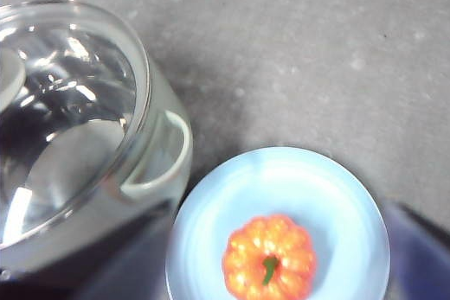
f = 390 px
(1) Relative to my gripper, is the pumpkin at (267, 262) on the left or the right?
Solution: left
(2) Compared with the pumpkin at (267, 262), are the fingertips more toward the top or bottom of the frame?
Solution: top
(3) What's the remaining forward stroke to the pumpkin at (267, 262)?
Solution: 0.138 m
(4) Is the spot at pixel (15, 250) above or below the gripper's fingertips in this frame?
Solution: below
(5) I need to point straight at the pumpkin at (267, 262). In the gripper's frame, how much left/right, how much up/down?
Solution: left 0.010 m, then down 0.137 m
